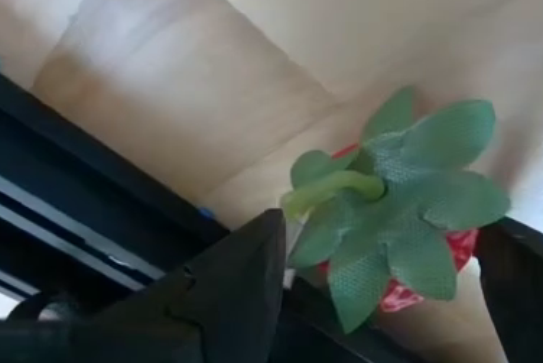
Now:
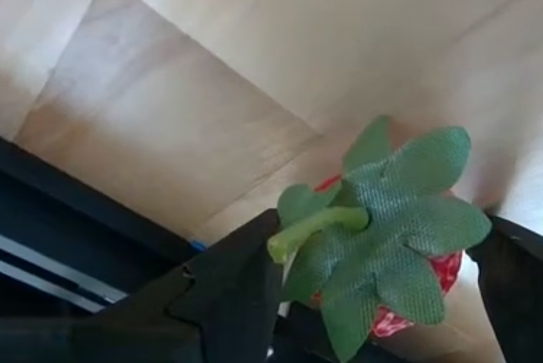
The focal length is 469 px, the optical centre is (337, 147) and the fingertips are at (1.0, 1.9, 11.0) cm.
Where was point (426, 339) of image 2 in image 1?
[428, 326]
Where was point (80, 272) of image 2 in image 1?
[87, 228]
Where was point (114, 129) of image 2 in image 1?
[130, 84]
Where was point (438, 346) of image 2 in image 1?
[439, 335]
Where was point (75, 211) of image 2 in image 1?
[88, 169]
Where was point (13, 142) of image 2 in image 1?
[30, 92]
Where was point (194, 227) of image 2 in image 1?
[203, 193]
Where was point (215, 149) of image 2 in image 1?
[231, 111]
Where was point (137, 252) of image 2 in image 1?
[147, 213]
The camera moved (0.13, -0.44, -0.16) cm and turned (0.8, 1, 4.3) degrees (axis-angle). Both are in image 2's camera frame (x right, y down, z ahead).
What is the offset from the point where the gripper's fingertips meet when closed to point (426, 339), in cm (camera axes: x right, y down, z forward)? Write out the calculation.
Match in image 1: (428, 326)
Lens distortion: small
With the camera's turn undone = (428, 326) rotated by (-0.8, -1, -4.3) degrees = (433, 326)
Shift in y = 326 − 339 = -13 px
Pixels from centre = 326 − 147 = 179 px
Depth = (focal length × move down − pixels from centre × move ahead) ÷ shift = (469 × (-0.44) − 179 × (-0.16)) ÷ (-13) = (-206.36 − (-28.64)) ÷ (-13) = -177.72 ÷ (-13) = 13.7 cm
Right of the camera = (x − centre x) × depth ÷ focal length = (426 − 337) × 13.7 ÷ 469 = 2.6 cm
Down from the camera = (y − centre y) × depth ÷ focal length = (339 − 147) × 13.7 ÷ 469 = 5.6 cm
Offset = (right, down, depth) − fingertips = (2.6, 5.6, 13.7) − (1.0, 1.9, 11.0) = (1.6, 3.7, 2.7) cm
Between the fingers? no
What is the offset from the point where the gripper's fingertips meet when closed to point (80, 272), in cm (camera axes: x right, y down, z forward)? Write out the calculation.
Match in image 1: (87, 228)
Lens distortion: small
With the camera's turn undone = (87, 228) rotated by (-0.8, -1, -4.3) degrees = (83, 255)
Shift in y = 255 − 272 = -17 px
Pixels from centre = 255 − 147 = 108 px
Depth = (focal length × move down − pixels from centre × move ahead) ÷ shift = (469 × (-0.44) − 108 × (-0.16)) ÷ (-17) = (-206.36 − (-17.28)) ÷ (-17) = -189.08 ÷ (-17) = 11.1 cm
Right of the camera = (x − centre x) × depth ÷ focal length = (80 − 337) × 11.1 ÷ 469 = -6.1 cm
Down from the camera = (y − centre y) × depth ÷ focal length = (272 − 147) × 11.1 ÷ 469 = 3.0 cm
Offset = (right, down, depth) − fingertips = (-6.1, 3.0, 11.1) − (1.0, 1.9, 11.0) = (-7.1, 1.1, 0.1) cm
Between the fingers? no
